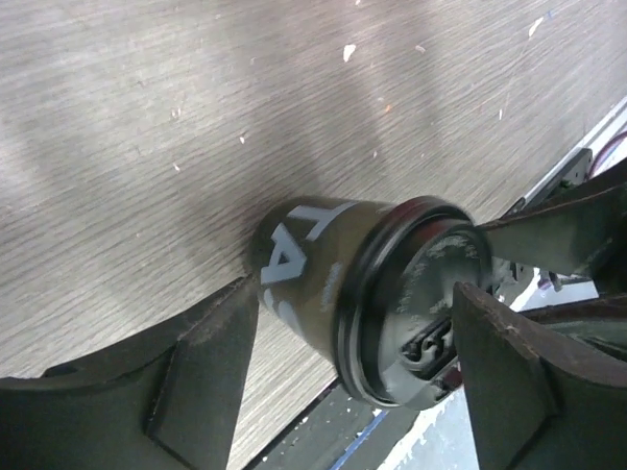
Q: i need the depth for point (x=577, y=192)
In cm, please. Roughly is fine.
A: 21 cm.
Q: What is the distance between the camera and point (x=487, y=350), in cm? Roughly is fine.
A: 10 cm.
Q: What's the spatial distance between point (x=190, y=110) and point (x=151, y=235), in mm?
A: 56 mm.
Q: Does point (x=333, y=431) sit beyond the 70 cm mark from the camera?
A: No.
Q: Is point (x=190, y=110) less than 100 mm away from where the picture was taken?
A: No.
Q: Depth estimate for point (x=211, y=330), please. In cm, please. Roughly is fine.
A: 11 cm.
